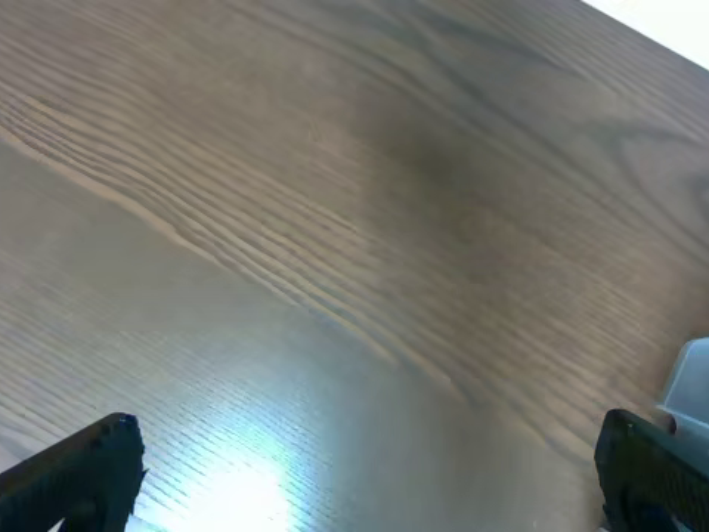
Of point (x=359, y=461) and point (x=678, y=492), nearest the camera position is point (x=678, y=492).
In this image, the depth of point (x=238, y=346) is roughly 367 millimeters.
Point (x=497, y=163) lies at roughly 398 millimeters from the camera.
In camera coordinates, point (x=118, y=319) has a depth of 363 millimeters.
